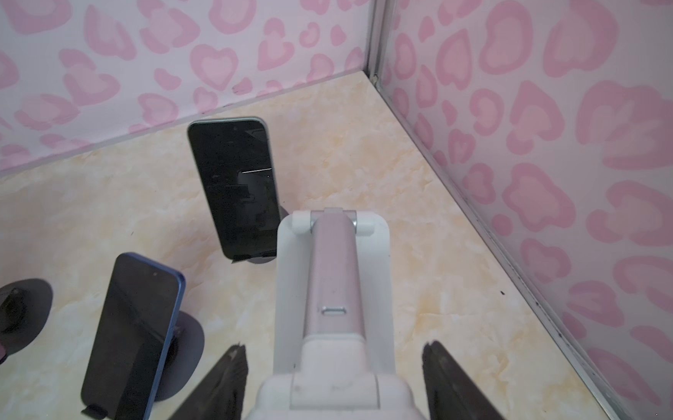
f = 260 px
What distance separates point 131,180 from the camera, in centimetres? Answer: 38.5 centimetres
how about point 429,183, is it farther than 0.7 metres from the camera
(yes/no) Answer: No
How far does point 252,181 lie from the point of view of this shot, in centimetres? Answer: 25.3 centimetres
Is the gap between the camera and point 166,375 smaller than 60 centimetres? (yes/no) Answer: Yes
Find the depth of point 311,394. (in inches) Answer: 2.6 inches
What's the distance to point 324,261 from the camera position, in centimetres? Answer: 10.8 centimetres
